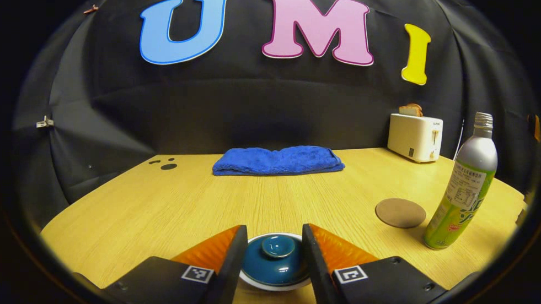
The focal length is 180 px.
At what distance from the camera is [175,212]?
0.890 feet

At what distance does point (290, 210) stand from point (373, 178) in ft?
0.797

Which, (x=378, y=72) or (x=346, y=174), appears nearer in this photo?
(x=346, y=174)

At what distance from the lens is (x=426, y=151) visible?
1.388 feet

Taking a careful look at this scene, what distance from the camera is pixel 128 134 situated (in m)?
0.542

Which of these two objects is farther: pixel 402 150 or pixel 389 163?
pixel 402 150

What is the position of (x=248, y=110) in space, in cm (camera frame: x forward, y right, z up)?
(56.8, -7.3, 15.4)

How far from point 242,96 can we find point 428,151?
2.169 ft

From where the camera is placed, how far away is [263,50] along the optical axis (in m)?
0.477

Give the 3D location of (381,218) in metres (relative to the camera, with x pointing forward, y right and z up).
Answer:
(0.222, 0.173, -0.121)

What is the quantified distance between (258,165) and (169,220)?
28.3 centimetres

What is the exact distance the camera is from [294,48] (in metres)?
0.476

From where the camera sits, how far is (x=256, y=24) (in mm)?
432

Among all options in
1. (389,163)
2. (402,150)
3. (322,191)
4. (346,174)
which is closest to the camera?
(322,191)

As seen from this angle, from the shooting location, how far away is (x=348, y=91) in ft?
1.784

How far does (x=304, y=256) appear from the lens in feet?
0.380

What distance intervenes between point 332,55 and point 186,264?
2.135 feet

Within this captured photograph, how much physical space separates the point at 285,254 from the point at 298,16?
2.224 feet

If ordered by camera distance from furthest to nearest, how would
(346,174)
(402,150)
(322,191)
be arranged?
(402,150), (346,174), (322,191)

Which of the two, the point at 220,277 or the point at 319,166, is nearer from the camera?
the point at 220,277

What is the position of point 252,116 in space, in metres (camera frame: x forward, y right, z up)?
(0.578, -0.061, 0.133)

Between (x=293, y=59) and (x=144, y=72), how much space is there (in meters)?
0.514

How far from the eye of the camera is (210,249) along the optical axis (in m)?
0.097
